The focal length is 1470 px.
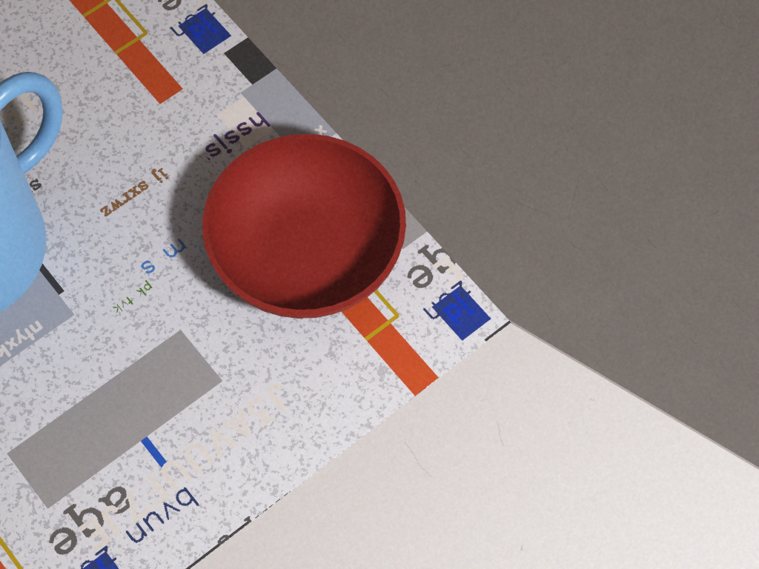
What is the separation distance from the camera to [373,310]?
75.4 centimetres

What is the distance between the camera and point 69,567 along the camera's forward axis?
0.70 meters

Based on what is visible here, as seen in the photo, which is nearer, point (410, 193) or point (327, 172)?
point (327, 172)

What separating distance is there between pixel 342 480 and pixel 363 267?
0.11m

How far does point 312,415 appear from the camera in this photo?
28.74 inches

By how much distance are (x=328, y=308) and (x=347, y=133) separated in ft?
3.84

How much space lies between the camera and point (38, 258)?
0.76 metres

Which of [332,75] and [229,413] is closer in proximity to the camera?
[229,413]

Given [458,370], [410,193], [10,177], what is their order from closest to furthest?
[10,177]
[458,370]
[410,193]

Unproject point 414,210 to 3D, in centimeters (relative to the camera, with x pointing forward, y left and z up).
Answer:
(182.8, -4.4, 9.1)

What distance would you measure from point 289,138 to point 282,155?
0.039 feet

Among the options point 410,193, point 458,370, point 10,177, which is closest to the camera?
point 10,177

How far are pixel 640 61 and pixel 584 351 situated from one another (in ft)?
1.37

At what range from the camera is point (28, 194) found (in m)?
0.73

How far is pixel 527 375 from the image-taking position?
740 millimetres

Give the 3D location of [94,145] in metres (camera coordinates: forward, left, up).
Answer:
(0.794, 0.153, 0.075)

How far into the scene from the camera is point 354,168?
766 millimetres

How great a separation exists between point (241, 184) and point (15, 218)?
0.12m

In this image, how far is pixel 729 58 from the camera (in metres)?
1.93

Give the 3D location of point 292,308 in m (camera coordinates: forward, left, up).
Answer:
(0.740, 0.044, -0.012)

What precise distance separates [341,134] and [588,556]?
122.4cm

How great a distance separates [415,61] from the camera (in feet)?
6.30
